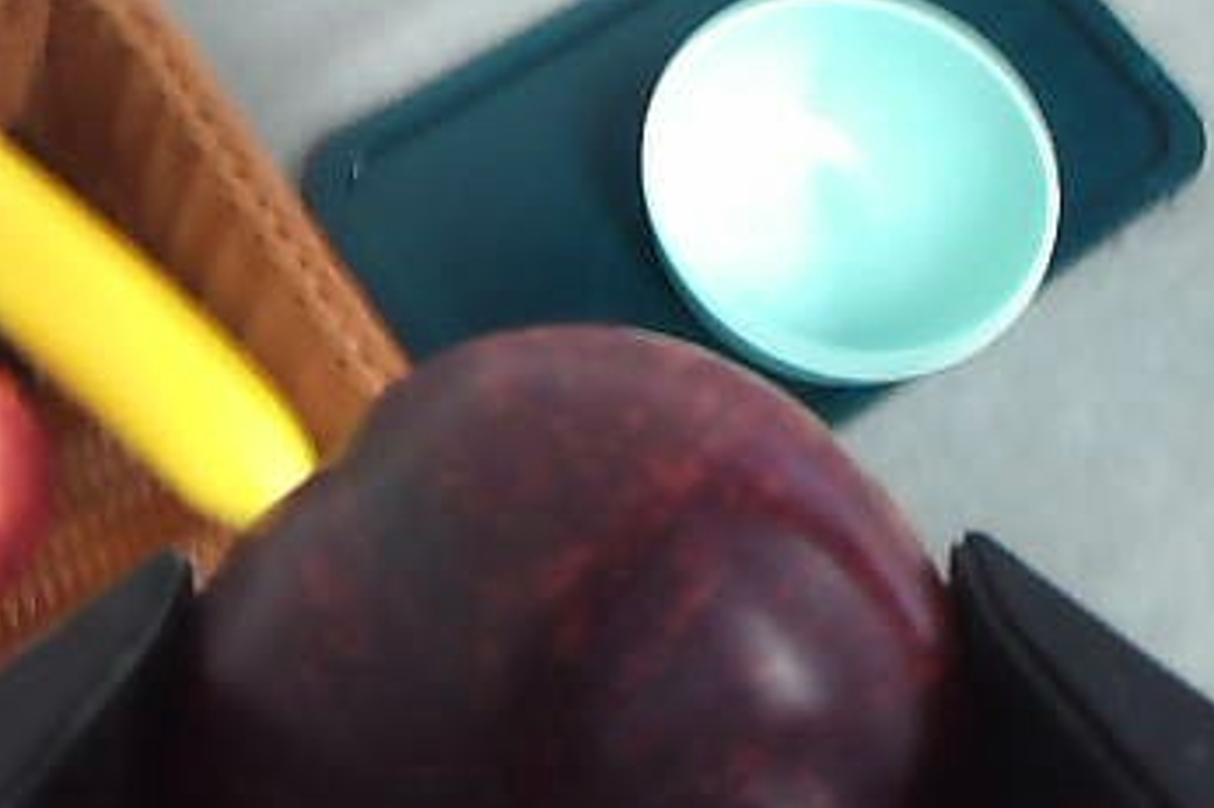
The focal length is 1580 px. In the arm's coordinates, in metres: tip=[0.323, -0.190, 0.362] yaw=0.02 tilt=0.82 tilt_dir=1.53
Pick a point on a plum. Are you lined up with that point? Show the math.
Plum: pixel (579, 690)
Spot straight below the gripper: (592, 590)
Offset right in the picture ≈ -0.002 m
Offset up in the picture ≈ -0.012 m
Picture right, in the arm's axes = (cos(yaw), sin(yaw)) = (cos(0.02), sin(0.02)) = (1.000, 0.020)
Picture up, in the arm's axes = (-sin(yaw), cos(yaw)) = (-0.020, 1.000)
Move = offset right × picture right + offset up × picture up = -0.002 × (1.000, 0.020) + (-0.012) × (-0.020, 1.000) = (-0.002, -0.012) m
Goal = tip + move = (0.323, -0.190) + (-0.002, -0.012) = (0.321, -0.202) m
Distance to move = √((-0.002)² + (-0.012)²) = 0.012 m
Lined up (within 0.02 m)? 0.012 < 0.02, so yes
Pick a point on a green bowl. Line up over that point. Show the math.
Green bowl: pixel (851, 183)
Spot straight below the gripper: (592, 590)
Offset right in the picture ≈ 0.106 m
Offset up in the picture ≈ 0.205 m
Picture right, in the arm's axes = (cos(yaw), sin(yaw)) = (cos(0.02), sin(0.02)) = (1.000, 0.020)
Picture up, in the arm's axes = (-sin(yaw), cos(yaw)) = (-0.020, 1.000)
Move = offset right × picture right + offset up × picture up = 0.106 × (1.000, 0.020) + 0.205 × (-0.020, 1.000) = (0.102, 0.207) m
Goal = tip + move = (0.323, -0.190) + (0.102, 0.207) = (0.425, 0.017) m
Distance to move = √(0.102² + 0.207²) = 0.231 m
Lined up before moving (within 0.02 m)? 0.231 ≥ 0.02, so no
